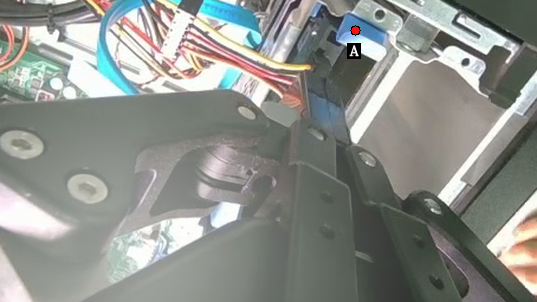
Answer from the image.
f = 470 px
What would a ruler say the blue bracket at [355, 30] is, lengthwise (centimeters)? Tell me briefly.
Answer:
Best guess, 1.7 cm.
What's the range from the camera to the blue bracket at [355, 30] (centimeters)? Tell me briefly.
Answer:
Its depth is about 15.2 cm.
